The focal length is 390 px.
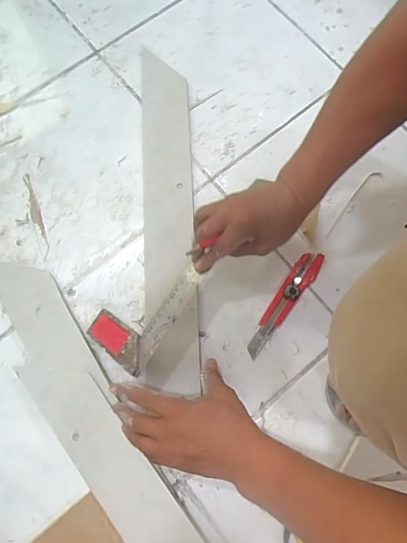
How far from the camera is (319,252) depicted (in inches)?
22.20

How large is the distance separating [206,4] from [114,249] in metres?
0.452

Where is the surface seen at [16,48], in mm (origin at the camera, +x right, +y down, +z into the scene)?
(-300, -358, 627)

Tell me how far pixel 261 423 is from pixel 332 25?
64.3cm

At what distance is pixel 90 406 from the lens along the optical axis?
48.1cm

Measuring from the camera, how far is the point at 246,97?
2.040ft

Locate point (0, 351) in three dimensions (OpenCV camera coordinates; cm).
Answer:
(-27.3, 10.7, 52.5)

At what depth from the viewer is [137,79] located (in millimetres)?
621

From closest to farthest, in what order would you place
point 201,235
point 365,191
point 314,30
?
point 201,235 < point 365,191 < point 314,30

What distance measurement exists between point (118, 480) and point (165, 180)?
1.338 ft

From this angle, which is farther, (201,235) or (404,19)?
(201,235)

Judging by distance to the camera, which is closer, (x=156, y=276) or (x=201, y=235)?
(x=201, y=235)

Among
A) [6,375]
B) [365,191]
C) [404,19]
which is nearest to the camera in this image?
[404,19]

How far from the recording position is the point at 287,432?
1.671 feet

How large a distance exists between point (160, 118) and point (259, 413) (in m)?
0.462

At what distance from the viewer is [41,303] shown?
518 millimetres

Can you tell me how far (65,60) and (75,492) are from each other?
2.079 ft

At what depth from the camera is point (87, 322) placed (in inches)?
21.15

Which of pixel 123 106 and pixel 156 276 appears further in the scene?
pixel 123 106

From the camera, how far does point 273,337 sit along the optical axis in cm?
53.4

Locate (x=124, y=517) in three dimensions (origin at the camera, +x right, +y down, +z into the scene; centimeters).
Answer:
(-9.1, 28.3, 44.9)

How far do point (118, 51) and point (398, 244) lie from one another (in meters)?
0.603

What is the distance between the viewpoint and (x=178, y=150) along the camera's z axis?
599 millimetres
